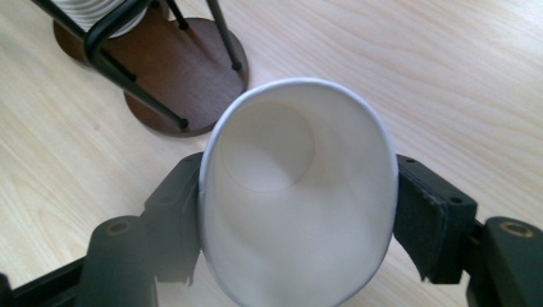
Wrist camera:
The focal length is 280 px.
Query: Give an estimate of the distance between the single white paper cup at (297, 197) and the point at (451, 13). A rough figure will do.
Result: 22 centimetres.
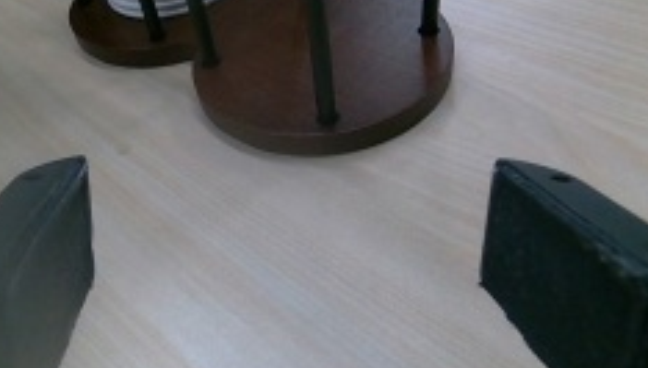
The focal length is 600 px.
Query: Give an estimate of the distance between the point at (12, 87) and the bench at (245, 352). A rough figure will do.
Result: 19 centimetres.
